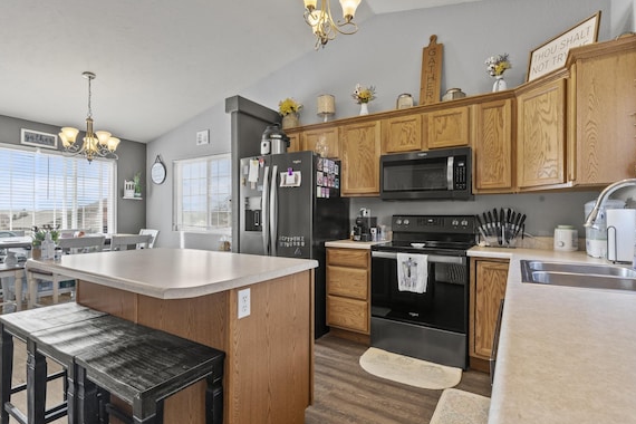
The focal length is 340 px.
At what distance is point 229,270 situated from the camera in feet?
5.08

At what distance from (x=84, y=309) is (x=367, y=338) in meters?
2.32

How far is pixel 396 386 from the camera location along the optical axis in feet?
7.87

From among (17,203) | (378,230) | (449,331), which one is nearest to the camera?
(449,331)

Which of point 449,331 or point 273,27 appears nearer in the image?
point 449,331

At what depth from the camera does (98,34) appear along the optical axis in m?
3.31

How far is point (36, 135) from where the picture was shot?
15.6 feet

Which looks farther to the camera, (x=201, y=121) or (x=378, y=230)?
(x=201, y=121)

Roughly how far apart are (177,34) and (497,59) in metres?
3.15

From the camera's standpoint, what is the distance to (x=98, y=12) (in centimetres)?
310

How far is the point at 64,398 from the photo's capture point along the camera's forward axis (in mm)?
2050

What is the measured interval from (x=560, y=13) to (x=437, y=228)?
2.08 metres

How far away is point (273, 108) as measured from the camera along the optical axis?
4.66 metres

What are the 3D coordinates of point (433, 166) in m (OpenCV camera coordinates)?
(1.05, -0.41, 3.17)

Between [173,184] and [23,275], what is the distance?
250 cm

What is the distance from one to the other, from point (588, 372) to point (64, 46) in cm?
454

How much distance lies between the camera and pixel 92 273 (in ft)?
4.75

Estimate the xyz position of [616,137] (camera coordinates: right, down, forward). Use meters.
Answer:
(1.81, -0.45, 2.16)

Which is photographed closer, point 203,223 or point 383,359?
point 383,359

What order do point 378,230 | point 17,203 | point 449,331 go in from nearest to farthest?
point 449,331 < point 378,230 < point 17,203

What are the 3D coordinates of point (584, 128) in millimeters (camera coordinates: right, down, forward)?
(1688, -526, 2253)

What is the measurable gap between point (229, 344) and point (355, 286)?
1.94 meters

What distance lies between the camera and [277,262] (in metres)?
1.83
